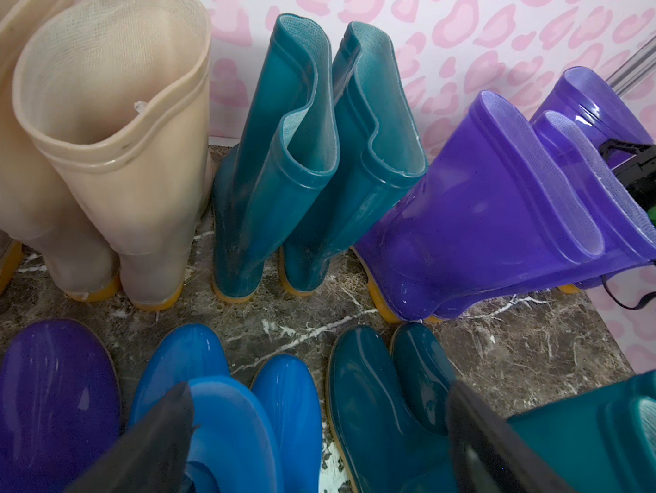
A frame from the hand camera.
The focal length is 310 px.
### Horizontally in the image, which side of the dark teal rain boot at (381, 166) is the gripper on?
Left

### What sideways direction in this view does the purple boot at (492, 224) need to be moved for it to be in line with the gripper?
Left

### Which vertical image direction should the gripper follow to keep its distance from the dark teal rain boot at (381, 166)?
Down

